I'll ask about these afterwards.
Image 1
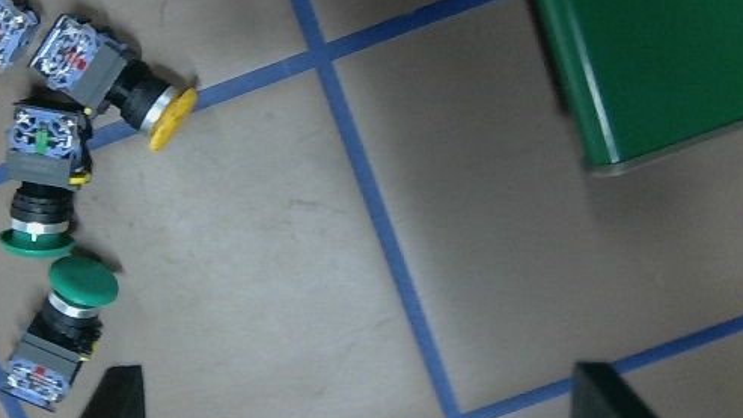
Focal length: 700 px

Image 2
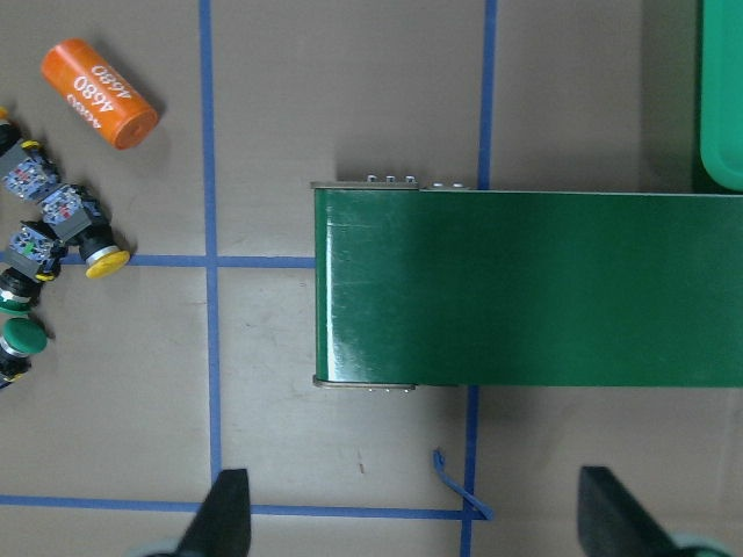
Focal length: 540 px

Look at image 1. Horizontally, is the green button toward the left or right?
left
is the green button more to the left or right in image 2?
left
